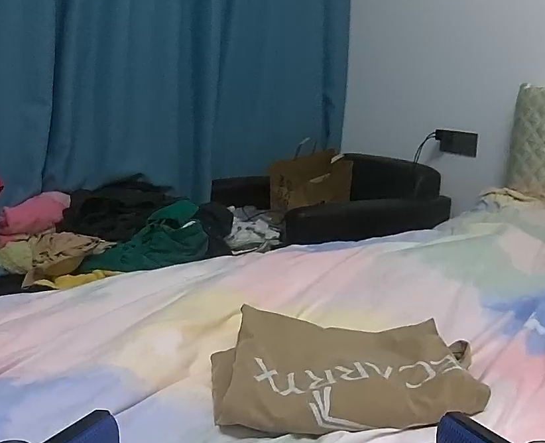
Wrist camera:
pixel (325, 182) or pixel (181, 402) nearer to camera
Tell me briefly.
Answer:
The nearer one is pixel (181, 402).
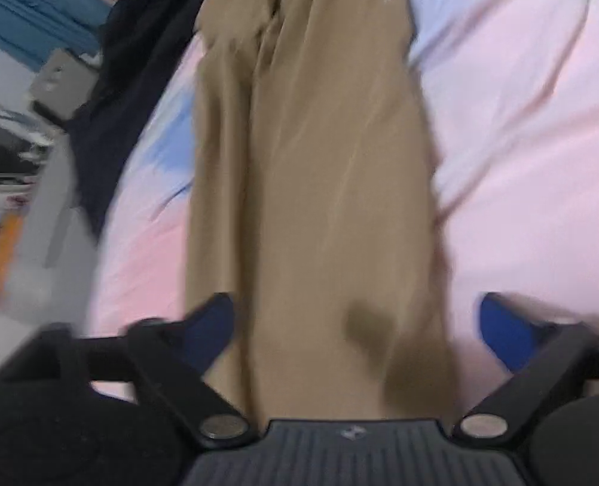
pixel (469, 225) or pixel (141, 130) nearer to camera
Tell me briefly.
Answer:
The nearer one is pixel (469, 225).
